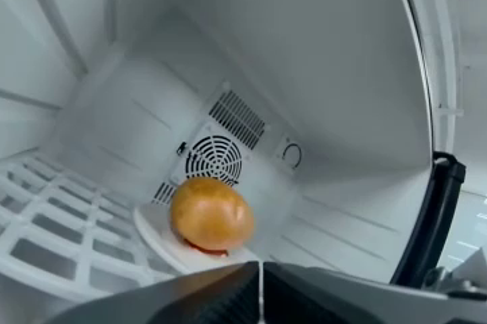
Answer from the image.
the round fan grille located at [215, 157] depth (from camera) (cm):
26
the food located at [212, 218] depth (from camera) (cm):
15
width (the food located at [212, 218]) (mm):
69
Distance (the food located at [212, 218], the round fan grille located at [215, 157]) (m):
0.13
